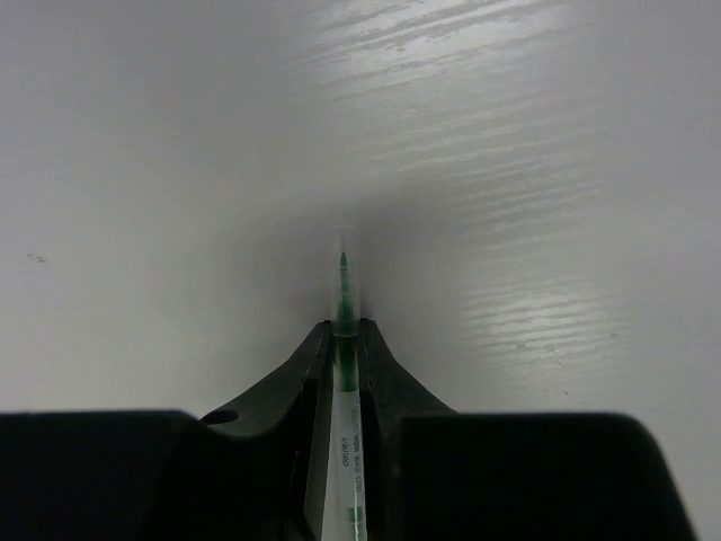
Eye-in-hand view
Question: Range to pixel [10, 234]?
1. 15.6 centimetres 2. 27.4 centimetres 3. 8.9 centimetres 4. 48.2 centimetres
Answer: 1. 15.6 centimetres

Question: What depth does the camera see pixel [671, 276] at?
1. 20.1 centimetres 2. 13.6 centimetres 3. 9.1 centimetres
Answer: 2. 13.6 centimetres

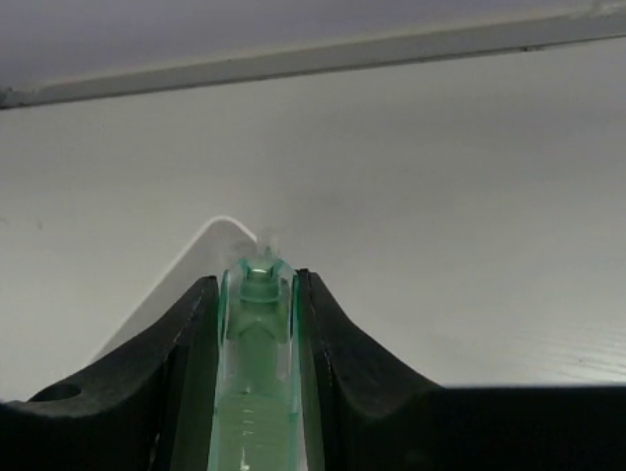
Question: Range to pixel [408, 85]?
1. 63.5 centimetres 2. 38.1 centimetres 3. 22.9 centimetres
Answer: 2. 38.1 centimetres

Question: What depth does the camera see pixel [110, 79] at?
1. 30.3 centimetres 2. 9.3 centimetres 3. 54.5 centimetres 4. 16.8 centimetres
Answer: 3. 54.5 centimetres

